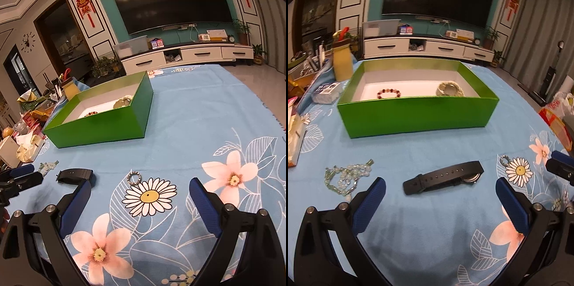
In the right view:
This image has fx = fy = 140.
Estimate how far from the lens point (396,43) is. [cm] Roughly 136.8 cm
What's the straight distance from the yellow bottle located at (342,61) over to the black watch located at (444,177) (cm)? Roughly 43.6 cm
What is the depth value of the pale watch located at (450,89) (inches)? Roughly 12.2 in
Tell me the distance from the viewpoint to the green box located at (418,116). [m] Roughly 0.211 m
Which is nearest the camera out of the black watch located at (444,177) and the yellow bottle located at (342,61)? The black watch
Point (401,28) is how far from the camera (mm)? Roughly 1275 mm
